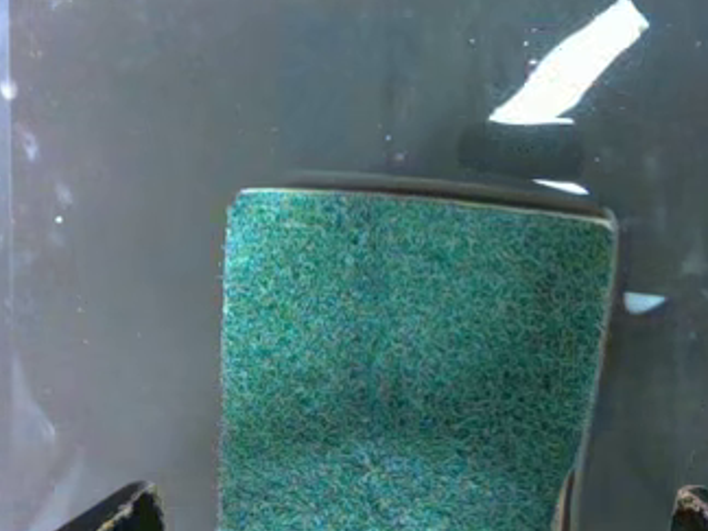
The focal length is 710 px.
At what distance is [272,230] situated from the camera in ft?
0.337

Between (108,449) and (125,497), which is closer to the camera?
(125,497)

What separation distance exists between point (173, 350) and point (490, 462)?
0.224 ft

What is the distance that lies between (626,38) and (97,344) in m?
0.114

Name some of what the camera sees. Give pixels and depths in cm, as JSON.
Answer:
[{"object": "green sponge", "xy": [409, 376], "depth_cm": 10.2}]

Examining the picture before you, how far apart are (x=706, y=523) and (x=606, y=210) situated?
0.058 meters

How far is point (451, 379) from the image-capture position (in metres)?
0.100

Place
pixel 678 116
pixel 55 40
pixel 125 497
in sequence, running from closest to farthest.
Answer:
pixel 125 497 < pixel 678 116 < pixel 55 40

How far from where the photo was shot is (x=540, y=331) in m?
0.097

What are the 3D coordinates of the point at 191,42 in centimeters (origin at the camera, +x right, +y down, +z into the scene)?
(-3.0, -4.1, 13.3)

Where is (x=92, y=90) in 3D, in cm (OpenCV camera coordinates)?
(-4.9, -3.3, 13.7)

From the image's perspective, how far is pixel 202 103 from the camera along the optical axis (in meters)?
0.134

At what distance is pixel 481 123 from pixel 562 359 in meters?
0.047

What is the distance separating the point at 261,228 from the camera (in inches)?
4.06

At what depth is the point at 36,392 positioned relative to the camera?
14.7cm

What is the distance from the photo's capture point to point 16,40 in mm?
139

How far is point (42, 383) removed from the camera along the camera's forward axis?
0.481ft

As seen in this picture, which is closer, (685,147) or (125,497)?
(125,497)
